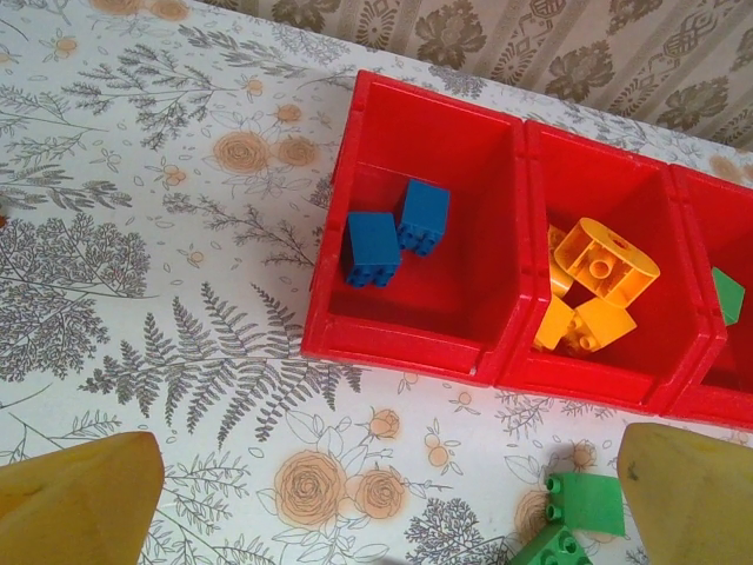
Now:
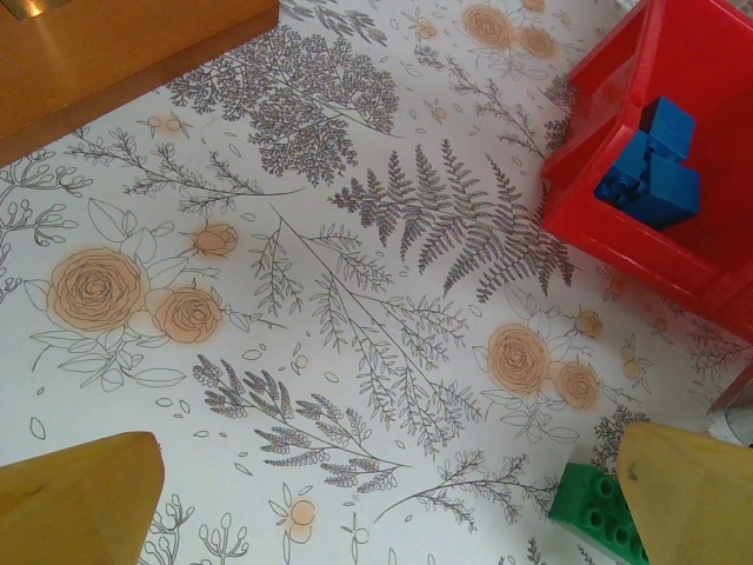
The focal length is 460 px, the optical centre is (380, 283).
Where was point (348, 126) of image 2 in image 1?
[96, 303]
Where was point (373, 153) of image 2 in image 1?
[126, 323]
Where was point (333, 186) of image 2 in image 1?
[83, 372]
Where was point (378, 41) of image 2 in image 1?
[122, 204]
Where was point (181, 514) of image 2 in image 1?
out of view
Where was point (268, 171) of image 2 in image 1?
[8, 379]
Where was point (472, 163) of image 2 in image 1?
[237, 297]
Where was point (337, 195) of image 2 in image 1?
[88, 380]
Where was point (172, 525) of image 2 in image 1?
out of view
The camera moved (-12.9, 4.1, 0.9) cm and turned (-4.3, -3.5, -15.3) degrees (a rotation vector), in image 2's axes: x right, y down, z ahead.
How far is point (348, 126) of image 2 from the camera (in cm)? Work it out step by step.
Match in image 1: (96, 303)
Lens distortion: small
Corrected for the turn = (96, 303) rotated by (4.3, 3.5, 15.3) degrees = (141, 199)
Disparity in x = 141 - 348 = -207 px
Pixels from centre = 141 - 380 = -239 px
Depth = (focal length * move right - pixels from centre * move ahead) / disparity = (460 * (-12.9) - (-239) * 0.9) / (-207) = (-5934 - (-215.1)) / (-207) = -5718.9 / (-207) = 27.6 cm
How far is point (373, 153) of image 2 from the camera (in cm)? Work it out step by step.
Match in image 1: (126, 323)
Lens distortion: small
Corrected for the turn = (126, 323) rotated by (4.3, 3.5, 15.3) degrees = (164, 225)
Disparity in x = 164 - 373 = -209 px
Pixels from centre = 164 - 380 = -216 px
Depth = (focal length * move right - pixels from centre * move ahead) / disparity = (460 * (-12.9) - (-216) * 0.9) / (-209) = (-5934 - (-194.4)) / (-209) = -5739.6 / (-209) = 27.5 cm
